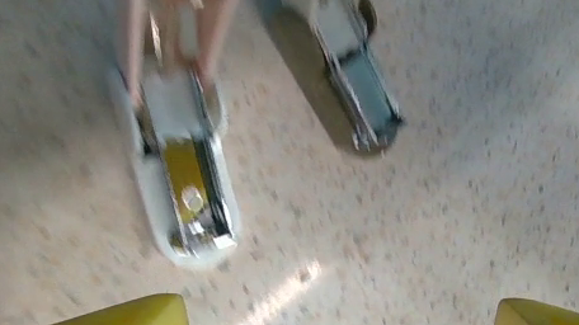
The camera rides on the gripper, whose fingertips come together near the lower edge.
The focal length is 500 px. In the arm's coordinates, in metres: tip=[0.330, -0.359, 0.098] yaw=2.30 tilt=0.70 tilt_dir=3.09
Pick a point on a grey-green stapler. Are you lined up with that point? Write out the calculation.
Grey-green stapler: pixel (340, 17)
Going straight down, the gripper lands at: (230, 255)
Offset right in the picture ≈ 0.036 m
Offset up in the picture ≈ 0.076 m
Picture right, in the arm's axes = (cos(yaw), sin(yaw)) = (cos(2.30), sin(2.30)) = (-0.666, 0.746)
Picture up, in the arm's axes = (-sin(yaw), cos(yaw)) = (-0.746, -0.666)
Move = offset right × picture right + offset up × picture up = 0.036 × (-0.666, 0.746) + 0.076 × (-0.746, -0.666) = (-0.081, -0.024) m
Goal = tip + move = (0.330, -0.359) + (-0.081, -0.024) = (0.249, -0.383) m
Distance to move = √((-0.081)² + (-0.024)²) = 0.084 m
Lined up (within 0.02 m)? 0.084 ≥ 0.02, so no
